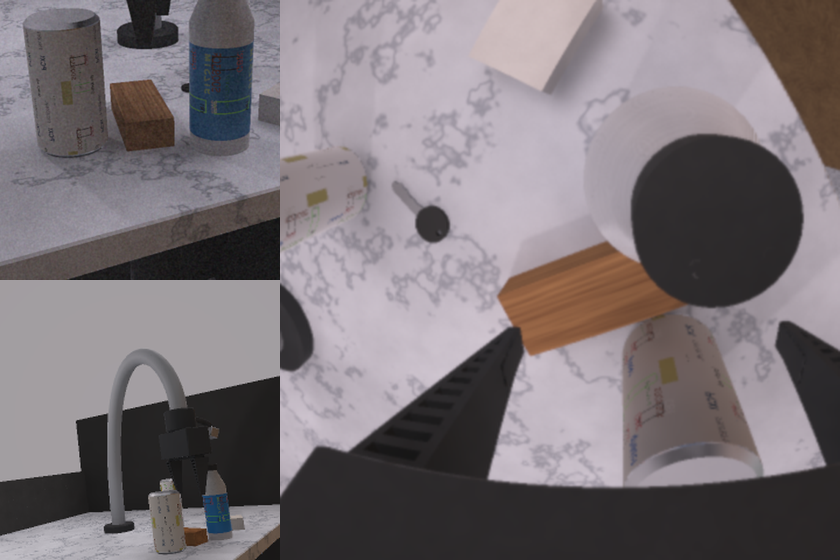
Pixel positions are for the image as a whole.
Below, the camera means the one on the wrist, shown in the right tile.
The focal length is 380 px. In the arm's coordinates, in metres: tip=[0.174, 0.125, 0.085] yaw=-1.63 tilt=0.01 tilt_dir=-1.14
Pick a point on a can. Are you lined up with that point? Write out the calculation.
Can: at (682, 407)
Going straight down, the gripper lands at: (641, 263)
Error right in the image ≈ 0.015 m
Error up in the image ≈ -0.044 m
Image right, in the arm's axes = (cos(yaw), sin(yaw)) = (cos(-1.63), sin(-1.63)) = (-0.059, -0.998)
Image up, in the arm's axes = (-sin(yaw), cos(yaw)) = (0.998, -0.059)
Move = error right * image right + error up * image up = 0.015 * (-0.059, -0.998) + (-0.044) * (0.998, -0.059) = (-0.045, -0.012) m
New position = tip + move = (0.174, 0.125) + (-0.045, -0.012) = (0.129, 0.113) m
Length of the move = sqrt((-0.045)^2 + (-0.012)^2) = 0.047 m
Lined up (within 0.02 m)? 0.047 >= 0.02, so no
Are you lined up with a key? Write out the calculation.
Key: at (425, 216)
Going straight down, the gripper lands at: (641, 263)
Error right in the image ≈ -0.137 m
Error up in the image ≈ 0.027 m
Image right, in the arm's axes = (cos(yaw), sin(yaw)) = (cos(-1.63), sin(-1.63)) = (-0.059, -0.998)
Image up, in the arm's axes = (-sin(yaw), cos(yaw)) = (0.998, -0.059)
Move = error right * image right + error up * image up = -0.137 * (-0.059, -0.998) + 0.027 * (0.998, -0.059) = (0.035, 0.135) m
New position = tip + move = (0.174, 0.125) + (0.035, 0.135) = (0.209, 0.260) m
Length of the move = sqrt(0.035^2 + 0.135^2) = 0.139 m
Lined up (within 0.02 m)? 0.139 >= 0.02, so no
